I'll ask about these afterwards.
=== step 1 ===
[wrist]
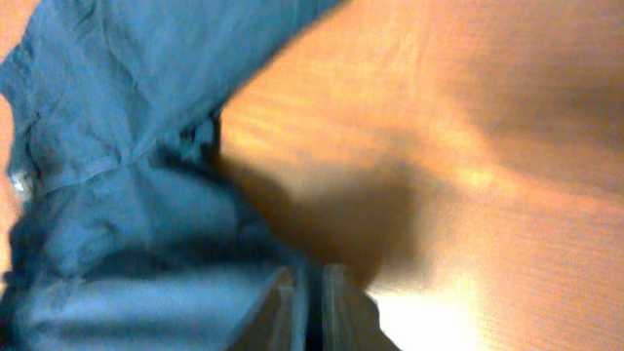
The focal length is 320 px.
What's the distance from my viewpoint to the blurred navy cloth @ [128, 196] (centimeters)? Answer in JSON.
{"value_cm": 32.1}
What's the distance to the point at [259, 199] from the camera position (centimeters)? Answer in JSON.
{"value_cm": 28.4}
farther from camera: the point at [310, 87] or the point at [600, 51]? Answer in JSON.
{"value": "point at [310, 87]"}
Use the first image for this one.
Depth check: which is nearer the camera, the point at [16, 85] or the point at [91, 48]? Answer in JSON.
{"value": "point at [91, 48]"}
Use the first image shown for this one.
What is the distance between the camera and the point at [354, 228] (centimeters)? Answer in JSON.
{"value_cm": 24.8}
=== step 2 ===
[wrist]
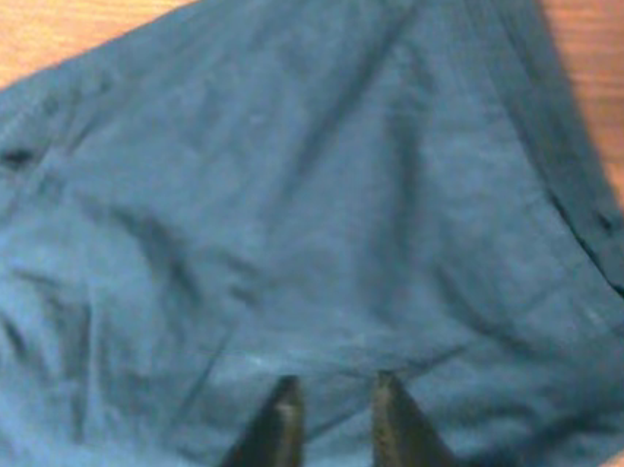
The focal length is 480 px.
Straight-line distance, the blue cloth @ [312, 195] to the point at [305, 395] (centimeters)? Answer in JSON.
{"value_cm": 10.6}
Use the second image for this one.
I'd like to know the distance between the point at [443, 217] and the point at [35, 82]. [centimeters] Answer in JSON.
{"value_cm": 28.3}
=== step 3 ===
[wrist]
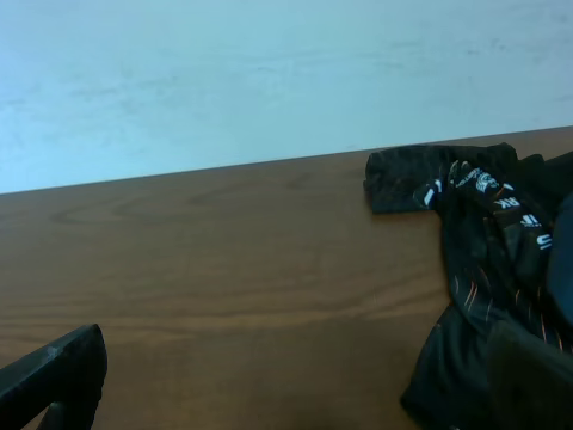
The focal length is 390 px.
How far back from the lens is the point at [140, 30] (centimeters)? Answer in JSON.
{"value_cm": 51.1}
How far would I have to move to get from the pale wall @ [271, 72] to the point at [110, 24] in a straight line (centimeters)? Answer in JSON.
{"value_cm": 21.9}
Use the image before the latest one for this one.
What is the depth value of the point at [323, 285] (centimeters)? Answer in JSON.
{"value_cm": 25.1}
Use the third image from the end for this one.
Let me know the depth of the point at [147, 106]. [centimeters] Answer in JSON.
{"value_cm": 32.1}
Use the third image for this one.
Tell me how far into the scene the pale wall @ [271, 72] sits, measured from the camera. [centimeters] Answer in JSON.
{"value_cm": 53.6}
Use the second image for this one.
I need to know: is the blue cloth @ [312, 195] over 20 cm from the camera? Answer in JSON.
{"value": true}
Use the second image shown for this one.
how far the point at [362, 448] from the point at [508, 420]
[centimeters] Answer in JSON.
{"value_cm": 7.3}
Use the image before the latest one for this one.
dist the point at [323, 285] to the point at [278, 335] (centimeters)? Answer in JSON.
{"value_cm": 3.8}
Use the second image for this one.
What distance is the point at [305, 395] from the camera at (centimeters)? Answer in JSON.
{"value_cm": 25.0}
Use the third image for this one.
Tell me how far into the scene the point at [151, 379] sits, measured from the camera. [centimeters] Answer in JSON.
{"value_cm": 29.3}
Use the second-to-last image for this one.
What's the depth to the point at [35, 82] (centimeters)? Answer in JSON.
{"value_cm": 32.6}
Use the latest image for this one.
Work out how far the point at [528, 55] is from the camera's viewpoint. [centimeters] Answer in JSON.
{"value_cm": 51.9}
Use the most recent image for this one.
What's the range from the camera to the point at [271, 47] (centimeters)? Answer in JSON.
{"value_cm": 51.9}
